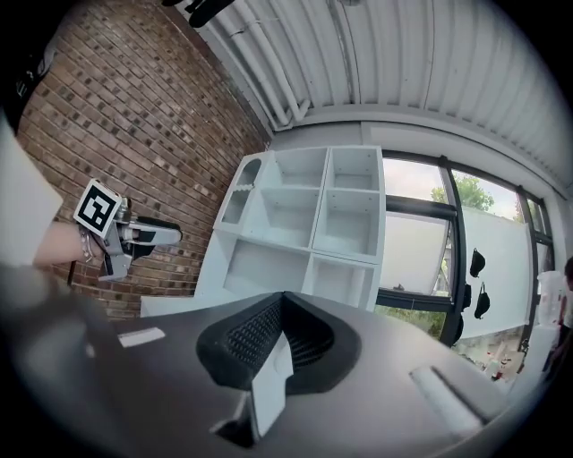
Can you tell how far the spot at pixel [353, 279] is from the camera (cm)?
Depth: 73.6 centimeters.
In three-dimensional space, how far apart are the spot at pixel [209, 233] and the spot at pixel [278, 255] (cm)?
Somewhere around 57.7 centimeters.
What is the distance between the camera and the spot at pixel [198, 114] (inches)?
Estimated at 27.2 inches.
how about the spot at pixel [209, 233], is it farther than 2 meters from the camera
no
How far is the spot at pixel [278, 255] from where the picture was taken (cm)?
Somewhere near 96.5 centimeters.
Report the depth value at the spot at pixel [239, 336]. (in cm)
It's roughly 6.0 centimeters from the lens.
